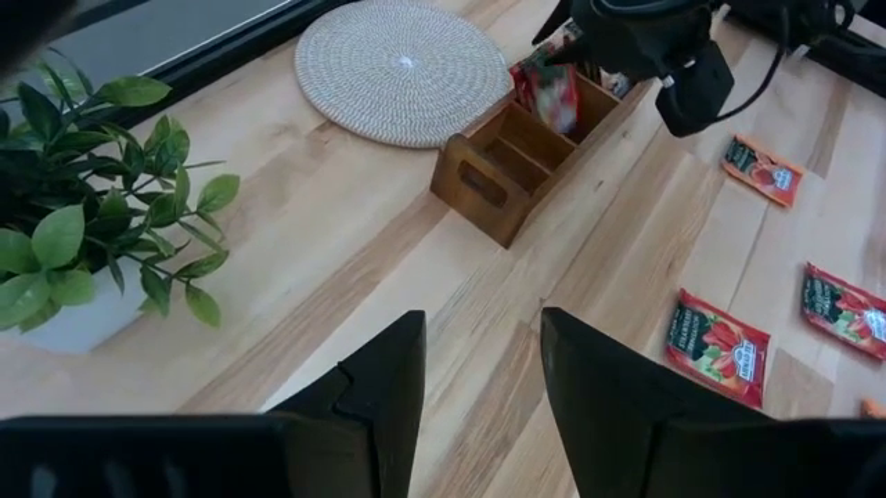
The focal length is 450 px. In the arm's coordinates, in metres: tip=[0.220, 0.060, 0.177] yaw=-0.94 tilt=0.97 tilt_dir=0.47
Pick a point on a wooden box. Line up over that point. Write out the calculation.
Wooden box: at (481, 187)
Where the gripper would land: (394, 462)
Offset right in the picture ≈ 0.044 m
Offset up in the picture ≈ 0.172 m
Picture right, in the arm's axes = (cos(yaw), sin(yaw)) = (cos(-0.94), sin(-0.94)) = (0.590, -0.808)
Picture up, in the arm's axes = (-sin(yaw), cos(yaw)) = (0.808, 0.590)
Move = offset right · picture right + offset up · picture up = 0.044 · (0.590, -0.808) + 0.172 · (0.808, 0.590) = (0.165, 0.066) m
Target = tip + move = (0.220, 0.060) + (0.165, 0.066) = (0.385, 0.126) m
Distance to move = √(0.165² + 0.066²) = 0.178 m
Lined up to begin with (within 0.02 m)? 0.178 ≥ 0.02, so no
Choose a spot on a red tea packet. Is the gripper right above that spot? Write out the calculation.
Red tea packet: at (717, 346)
Where the gripper would land: (394, 462)
Offset right in the picture ≈ 0.231 m
Offset up in the picture ≈ 0.083 m
Picture right, in the arm's axes = (cos(yaw), sin(yaw)) = (cos(-0.94), sin(-0.94)) = (0.590, -0.808)
Picture up, in the arm's axes = (-sin(yaw), cos(yaw)) = (0.808, 0.590)
Move = offset right · picture right + offset up · picture up = 0.231 · (0.590, -0.808) + 0.083 · (0.808, 0.590) = (0.203, -0.138) m
Target = tip + move = (0.220, 0.060) + (0.203, -0.138) = (0.423, -0.078) m
Distance to move = √(0.203² + (-0.138)²) = 0.245 m
Lined up (within 0.02 m)? 0.245 ≥ 0.02, so no
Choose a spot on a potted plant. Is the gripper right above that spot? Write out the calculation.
Potted plant: at (93, 233)
Where the gripper would land: (394, 462)
Offset right in the picture ≈ -0.152 m
Offset up in the picture ≈ 0.075 m
Picture right, in the arm's axes = (cos(yaw), sin(yaw)) = (cos(-0.94), sin(-0.94)) = (0.590, -0.808)
Picture up, in the arm's axes = (-sin(yaw), cos(yaw)) = (0.808, 0.590)
Move = offset right · picture right + offset up · picture up = -0.152 · (0.590, -0.808) + 0.075 · (0.808, 0.590) = (-0.029, 0.167) m
Target = tip + move = (0.220, 0.060) + (-0.029, 0.167) = (0.191, 0.227) m
Distance to move = √((-0.029)² + 0.167²) = 0.169 m
Lined up (within 0.02 m)? 0.169 ≥ 0.02, so no
